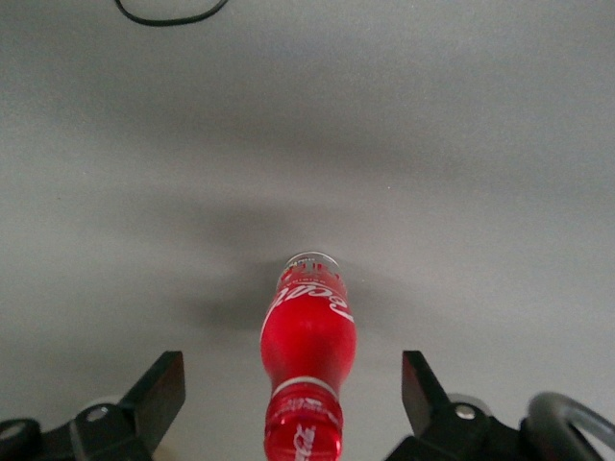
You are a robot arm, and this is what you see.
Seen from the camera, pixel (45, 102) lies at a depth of 0.273 metres.
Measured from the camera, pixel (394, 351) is 0.306 metres away.
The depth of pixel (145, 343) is 0.304 metres.
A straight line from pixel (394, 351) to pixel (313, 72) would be 0.228 metres long.
